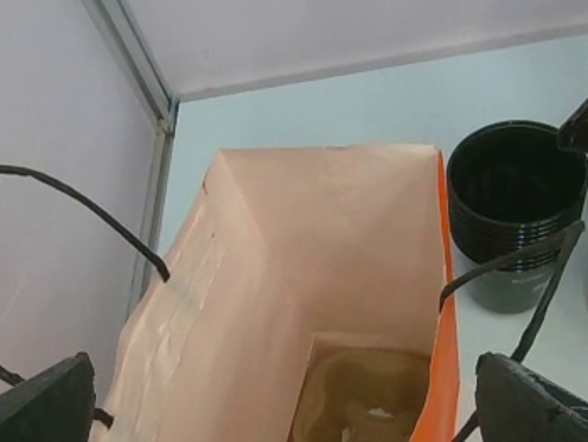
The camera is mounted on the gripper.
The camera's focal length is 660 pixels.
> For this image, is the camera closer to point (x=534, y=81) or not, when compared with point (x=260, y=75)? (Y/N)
Y
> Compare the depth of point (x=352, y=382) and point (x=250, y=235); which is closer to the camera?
point (x=250, y=235)
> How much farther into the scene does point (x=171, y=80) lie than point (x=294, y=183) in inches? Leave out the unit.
17.5
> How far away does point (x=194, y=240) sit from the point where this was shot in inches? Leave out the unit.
12.9
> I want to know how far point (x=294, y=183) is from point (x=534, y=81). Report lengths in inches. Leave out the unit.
16.6
